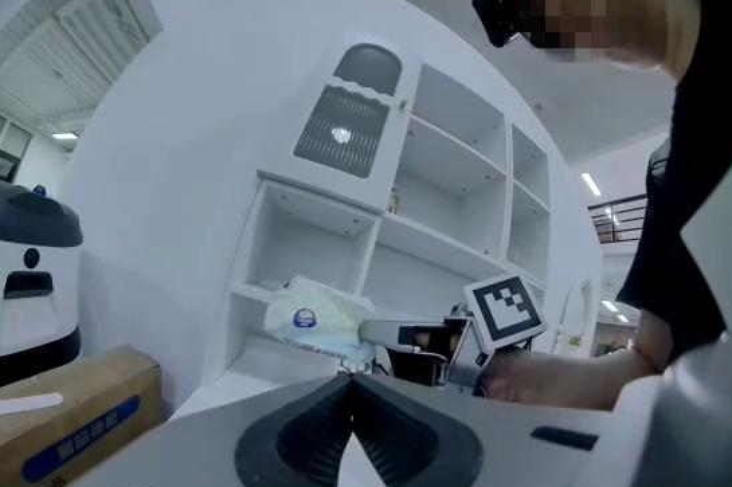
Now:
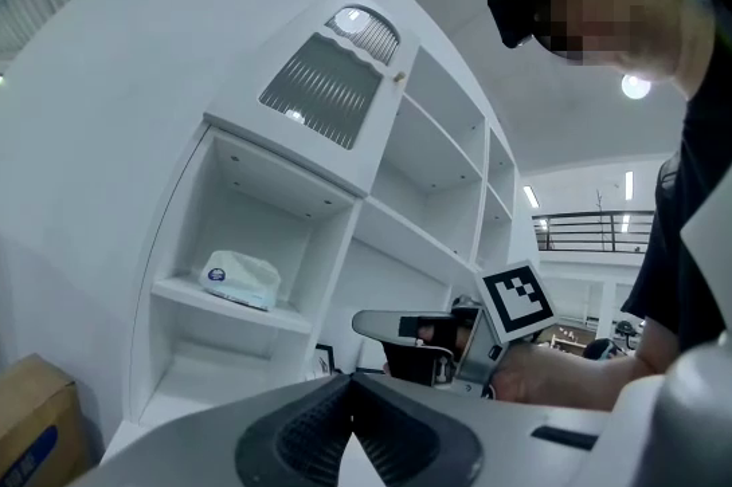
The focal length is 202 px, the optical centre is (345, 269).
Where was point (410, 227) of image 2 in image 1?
[428, 233]
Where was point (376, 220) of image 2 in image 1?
[401, 231]
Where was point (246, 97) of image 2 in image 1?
[284, 153]
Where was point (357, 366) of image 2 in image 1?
hidden
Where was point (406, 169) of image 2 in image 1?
[434, 179]
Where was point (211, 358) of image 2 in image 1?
[273, 349]
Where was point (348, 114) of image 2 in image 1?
[362, 148]
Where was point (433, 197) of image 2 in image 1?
[464, 201]
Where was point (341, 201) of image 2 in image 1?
[366, 220]
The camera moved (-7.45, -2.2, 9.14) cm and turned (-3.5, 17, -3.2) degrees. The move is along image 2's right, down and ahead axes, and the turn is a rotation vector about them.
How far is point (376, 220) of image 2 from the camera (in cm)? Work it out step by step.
In image 1: (401, 231)
Lens distortion: small
With the camera's turn undone = (401, 231) rotated by (3.5, -17, 3.2) degrees = (342, 221)
Parallax in x = 342 − 376 = -34 px
Pixels from centre = 342 − 345 = -3 px
Depth = (focal length × move right − pixels from centre × move ahead) / parallax = (202 × (-7.45) − (-3) × 9.14) / (-34) = (-1504.9 − (-27.42)) / (-34) = -1477.48 / (-34) = 43.5 cm
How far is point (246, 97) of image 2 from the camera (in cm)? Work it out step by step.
In image 1: (284, 153)
Lens distortion: too large to triangulate
Depth ≈ 23.8 cm
